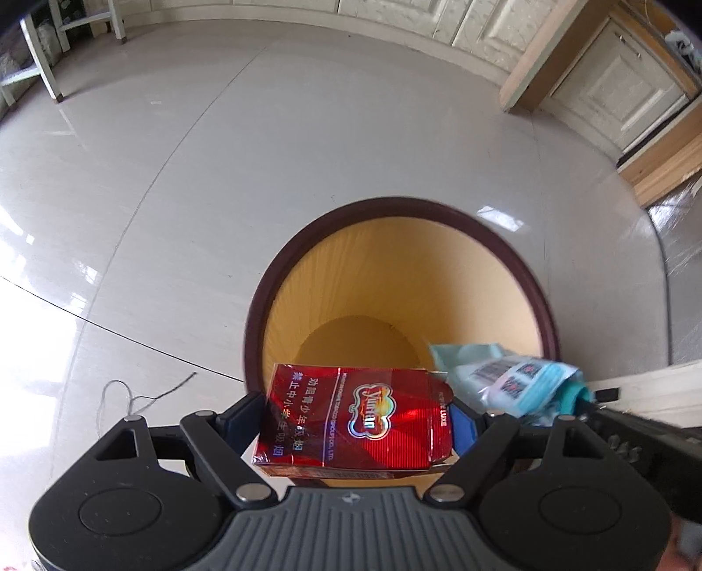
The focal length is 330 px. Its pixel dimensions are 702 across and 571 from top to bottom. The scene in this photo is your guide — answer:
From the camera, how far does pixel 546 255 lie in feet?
1.947

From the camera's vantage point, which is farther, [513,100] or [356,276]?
[513,100]

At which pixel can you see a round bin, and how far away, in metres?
(518, 263), 0.255 metres

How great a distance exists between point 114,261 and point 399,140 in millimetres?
591

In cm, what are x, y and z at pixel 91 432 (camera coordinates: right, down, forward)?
(-41.3, 17.7, 37.9)

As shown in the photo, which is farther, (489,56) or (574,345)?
(489,56)

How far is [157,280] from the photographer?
17.94 inches

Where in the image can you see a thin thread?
[131, 390]

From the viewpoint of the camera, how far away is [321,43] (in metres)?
0.668

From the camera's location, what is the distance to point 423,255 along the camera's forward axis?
0.308 m

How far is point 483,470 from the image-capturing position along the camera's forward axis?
0.069 m

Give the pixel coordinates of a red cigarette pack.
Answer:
(351, 421)

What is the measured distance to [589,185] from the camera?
70.2 centimetres

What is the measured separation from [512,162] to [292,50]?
0.641 metres

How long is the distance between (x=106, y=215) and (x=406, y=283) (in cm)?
55.0

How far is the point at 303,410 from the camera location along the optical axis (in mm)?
129

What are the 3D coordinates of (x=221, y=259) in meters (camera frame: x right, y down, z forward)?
(-0.203, -0.097, 0.481)

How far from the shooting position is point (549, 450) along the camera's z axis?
0.232ft

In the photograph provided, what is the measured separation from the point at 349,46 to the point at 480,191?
576mm

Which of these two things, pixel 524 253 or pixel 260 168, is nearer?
pixel 260 168

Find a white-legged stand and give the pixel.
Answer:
(44, 66)
